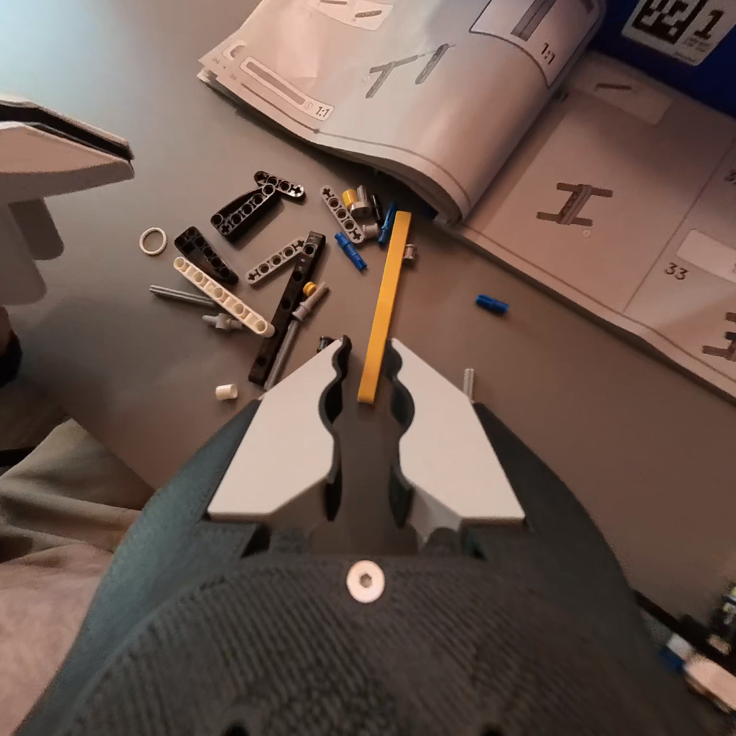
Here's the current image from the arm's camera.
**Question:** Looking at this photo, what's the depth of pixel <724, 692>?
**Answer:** 10cm.

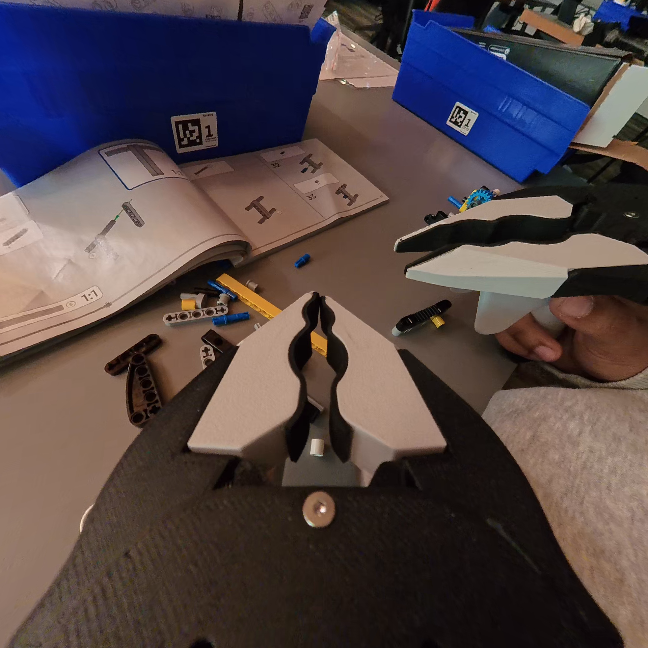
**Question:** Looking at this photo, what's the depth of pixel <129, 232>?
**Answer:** 18cm.

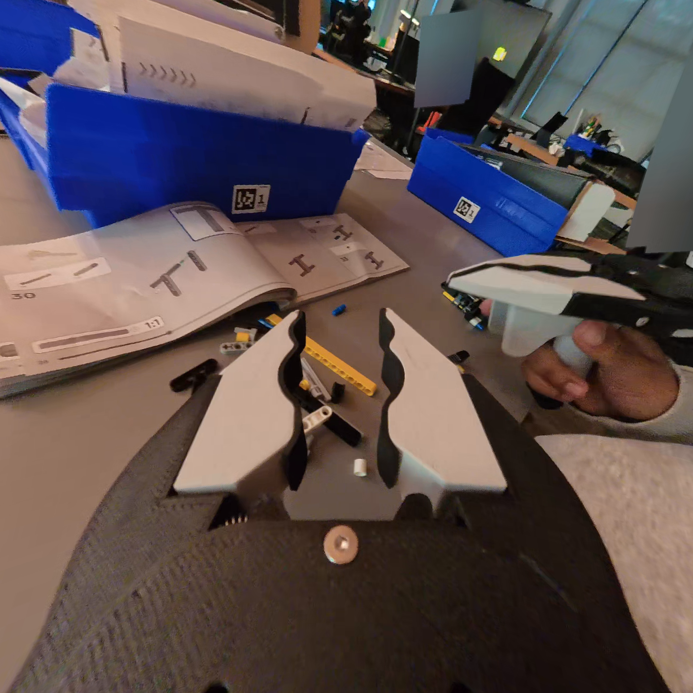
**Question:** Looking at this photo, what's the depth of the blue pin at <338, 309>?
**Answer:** 27cm.

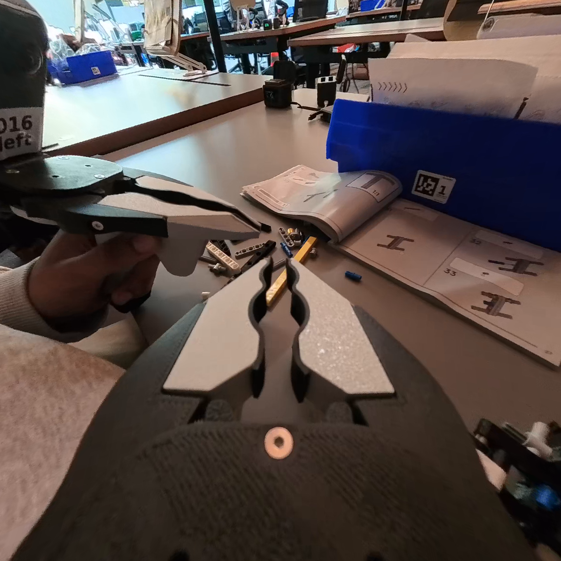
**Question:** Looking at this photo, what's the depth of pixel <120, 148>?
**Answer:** 57cm.

